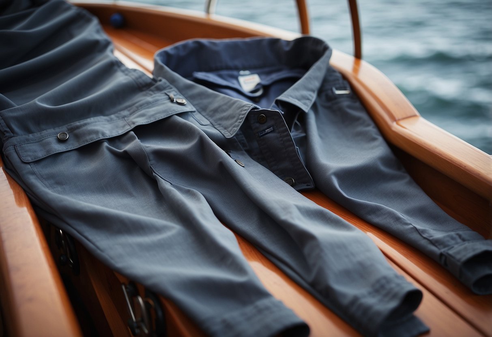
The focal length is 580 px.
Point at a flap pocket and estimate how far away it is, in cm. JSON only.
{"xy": [103, 124], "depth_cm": 62.1}
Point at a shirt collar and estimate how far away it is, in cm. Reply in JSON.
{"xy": [239, 60], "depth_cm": 78.6}
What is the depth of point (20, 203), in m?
0.547
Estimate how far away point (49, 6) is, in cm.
83.0
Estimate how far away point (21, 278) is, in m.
0.478
